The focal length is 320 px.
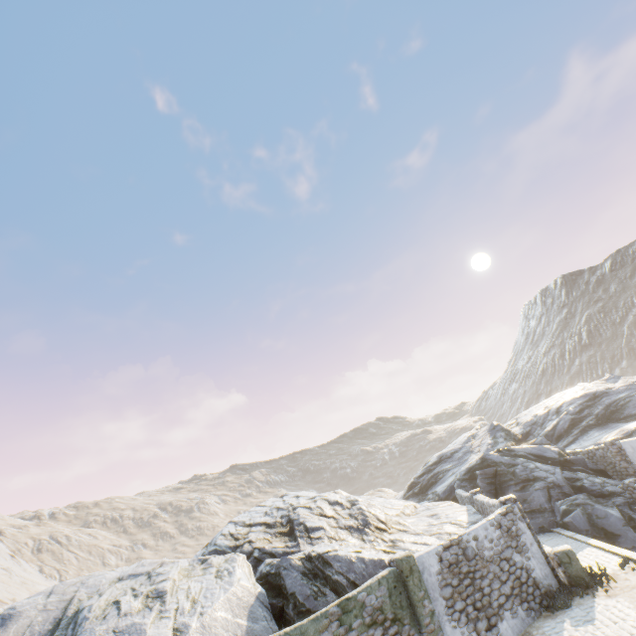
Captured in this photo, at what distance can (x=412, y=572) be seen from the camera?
32.7 ft

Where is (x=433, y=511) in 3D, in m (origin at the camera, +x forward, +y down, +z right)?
(20.59, 12.52, 7.50)

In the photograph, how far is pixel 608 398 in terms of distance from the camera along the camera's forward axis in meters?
28.3

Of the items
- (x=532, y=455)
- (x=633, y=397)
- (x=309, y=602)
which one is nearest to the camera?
(x=309, y=602)

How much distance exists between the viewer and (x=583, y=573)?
11461 mm

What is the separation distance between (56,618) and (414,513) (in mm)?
20316

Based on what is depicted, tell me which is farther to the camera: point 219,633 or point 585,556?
point 585,556

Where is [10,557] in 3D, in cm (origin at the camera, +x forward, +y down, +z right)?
(5016, 3785, -4851)

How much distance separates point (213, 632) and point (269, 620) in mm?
2422

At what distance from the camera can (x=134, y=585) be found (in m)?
11.5

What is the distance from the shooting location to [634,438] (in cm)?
1786

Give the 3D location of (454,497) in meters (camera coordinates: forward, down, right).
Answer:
(24.44, 13.78, 10.50)

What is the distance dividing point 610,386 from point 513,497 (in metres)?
26.9

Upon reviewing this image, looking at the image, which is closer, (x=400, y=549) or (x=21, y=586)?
(x=400, y=549)

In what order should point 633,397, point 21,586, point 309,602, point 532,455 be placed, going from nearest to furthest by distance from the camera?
point 309,602, point 532,455, point 633,397, point 21,586

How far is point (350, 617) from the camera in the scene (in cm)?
888

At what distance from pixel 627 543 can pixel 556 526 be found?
114 inches

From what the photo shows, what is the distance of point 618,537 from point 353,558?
48.6 feet

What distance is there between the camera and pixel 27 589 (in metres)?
32.1

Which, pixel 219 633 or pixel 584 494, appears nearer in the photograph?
pixel 219 633

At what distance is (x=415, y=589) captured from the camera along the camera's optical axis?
9.73m

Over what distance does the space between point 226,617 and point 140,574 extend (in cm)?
502

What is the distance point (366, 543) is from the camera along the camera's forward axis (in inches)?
631
